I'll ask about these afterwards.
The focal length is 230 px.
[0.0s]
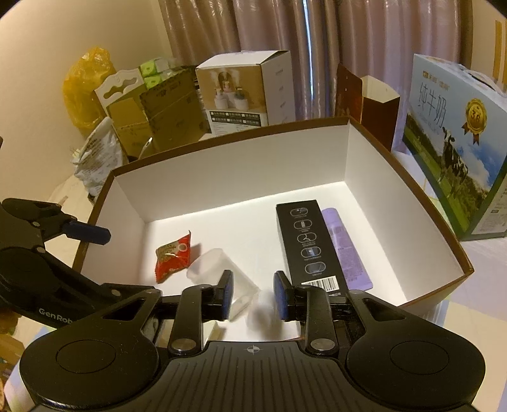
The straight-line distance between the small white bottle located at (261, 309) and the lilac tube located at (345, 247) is 11.9 centimetres.
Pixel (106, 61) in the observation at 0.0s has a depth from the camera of 93.4 centimetres.
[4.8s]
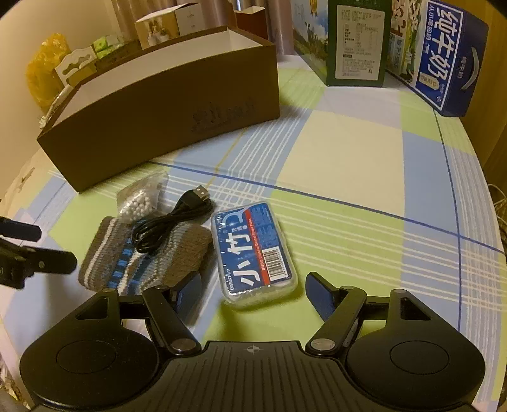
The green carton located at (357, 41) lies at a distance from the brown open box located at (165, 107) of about 33.4 centimetres.
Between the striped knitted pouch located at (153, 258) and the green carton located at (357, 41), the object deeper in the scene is the green carton.
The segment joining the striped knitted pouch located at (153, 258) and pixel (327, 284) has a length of 15.0 centimetres.
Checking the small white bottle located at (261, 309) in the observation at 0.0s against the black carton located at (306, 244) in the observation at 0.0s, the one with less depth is the black carton.
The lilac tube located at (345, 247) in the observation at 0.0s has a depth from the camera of 26.0 centimetres.
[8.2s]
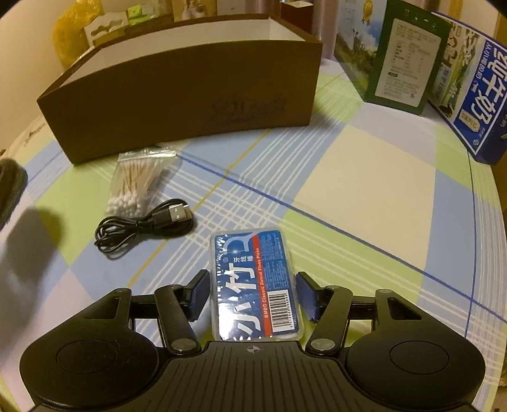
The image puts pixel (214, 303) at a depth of 12.6 centimetres.
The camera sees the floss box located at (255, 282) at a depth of 13.2 centimetres.
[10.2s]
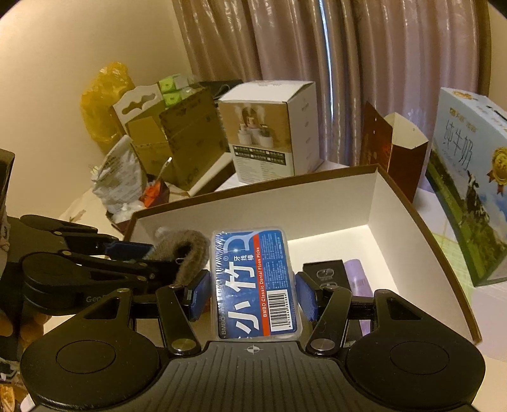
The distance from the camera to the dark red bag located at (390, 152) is 25.9 centimetres.
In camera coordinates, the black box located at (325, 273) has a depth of 22.3 centimetres.
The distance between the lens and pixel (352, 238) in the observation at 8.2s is 19.6 centimetres.
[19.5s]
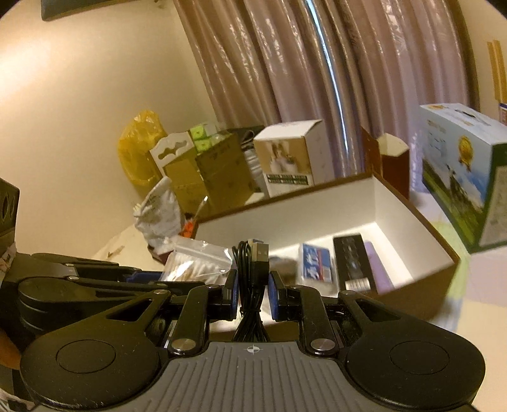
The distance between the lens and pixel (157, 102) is 148.6 centimetres.
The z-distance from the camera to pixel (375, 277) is 31.4 centimetres.
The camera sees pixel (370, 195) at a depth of 39.9 centimetres.
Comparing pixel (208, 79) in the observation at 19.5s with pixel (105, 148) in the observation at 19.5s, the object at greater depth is pixel (208, 79) in the observation at 19.5s.
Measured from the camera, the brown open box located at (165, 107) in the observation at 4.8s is 25.4 centimetres away.
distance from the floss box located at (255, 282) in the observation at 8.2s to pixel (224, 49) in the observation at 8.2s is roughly 21.0 centimetres
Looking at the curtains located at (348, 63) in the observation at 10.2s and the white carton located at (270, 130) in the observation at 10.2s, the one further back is the curtains.
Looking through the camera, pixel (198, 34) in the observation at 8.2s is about 33.2 centimetres away.
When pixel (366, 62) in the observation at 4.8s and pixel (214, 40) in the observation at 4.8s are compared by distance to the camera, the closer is pixel (366, 62) in the observation at 4.8s.
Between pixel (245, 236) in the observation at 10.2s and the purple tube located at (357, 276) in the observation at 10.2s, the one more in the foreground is pixel (245, 236) in the observation at 10.2s.
